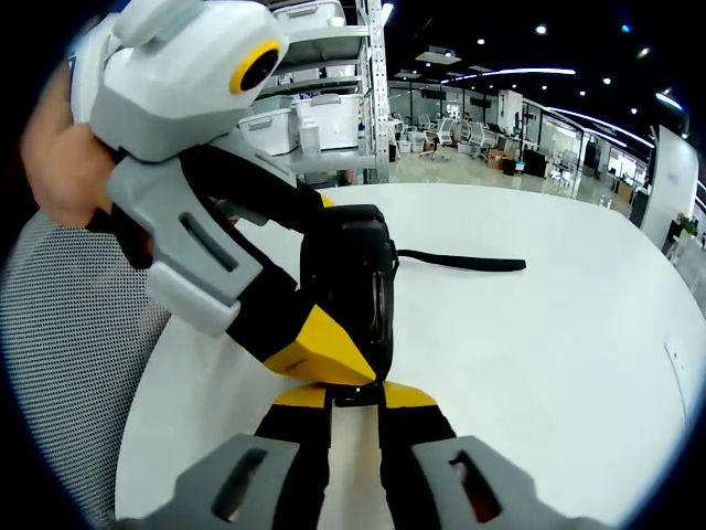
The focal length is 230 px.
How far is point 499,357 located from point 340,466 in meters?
0.12

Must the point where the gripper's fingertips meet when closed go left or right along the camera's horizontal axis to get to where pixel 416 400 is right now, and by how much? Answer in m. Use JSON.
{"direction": "right", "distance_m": 0.020}

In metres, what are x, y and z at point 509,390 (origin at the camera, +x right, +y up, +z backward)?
(0.095, -0.074, -0.111)

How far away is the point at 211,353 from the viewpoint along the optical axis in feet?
0.47

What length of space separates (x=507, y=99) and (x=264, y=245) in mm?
6134

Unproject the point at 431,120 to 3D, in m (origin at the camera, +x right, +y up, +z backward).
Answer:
(1.718, 3.478, -4.387)

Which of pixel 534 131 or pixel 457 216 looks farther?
pixel 534 131

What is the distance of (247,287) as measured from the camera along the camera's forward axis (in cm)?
6.9

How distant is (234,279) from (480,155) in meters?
5.01

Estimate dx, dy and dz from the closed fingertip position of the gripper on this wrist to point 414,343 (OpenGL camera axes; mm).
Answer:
(34, 14, -22)

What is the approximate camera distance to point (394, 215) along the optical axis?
0.976 feet

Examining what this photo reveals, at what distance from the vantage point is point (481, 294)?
179 mm

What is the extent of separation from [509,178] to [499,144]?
3.646 ft

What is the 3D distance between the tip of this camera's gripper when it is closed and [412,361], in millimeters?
33

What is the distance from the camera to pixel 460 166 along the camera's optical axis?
342.7cm

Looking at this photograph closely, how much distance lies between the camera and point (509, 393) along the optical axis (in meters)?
0.11

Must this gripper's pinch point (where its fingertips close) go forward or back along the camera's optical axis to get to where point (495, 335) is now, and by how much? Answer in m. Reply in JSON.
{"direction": "forward", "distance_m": 0.020}

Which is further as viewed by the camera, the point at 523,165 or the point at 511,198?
the point at 523,165

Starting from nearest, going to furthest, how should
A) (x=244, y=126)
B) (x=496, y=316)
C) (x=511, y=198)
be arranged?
(x=496, y=316) < (x=511, y=198) < (x=244, y=126)

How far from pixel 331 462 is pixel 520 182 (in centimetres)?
418.6

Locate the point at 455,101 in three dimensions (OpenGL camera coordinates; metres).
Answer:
(2.331, 4.075, -4.125)

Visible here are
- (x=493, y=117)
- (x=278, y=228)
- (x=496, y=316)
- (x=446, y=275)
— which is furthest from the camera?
(x=493, y=117)

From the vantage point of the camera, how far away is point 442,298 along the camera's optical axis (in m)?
0.18

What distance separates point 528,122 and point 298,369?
6.02m

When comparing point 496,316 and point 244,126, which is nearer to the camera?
point 496,316

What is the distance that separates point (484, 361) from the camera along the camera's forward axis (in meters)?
0.13

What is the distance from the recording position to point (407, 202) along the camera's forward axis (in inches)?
13.10
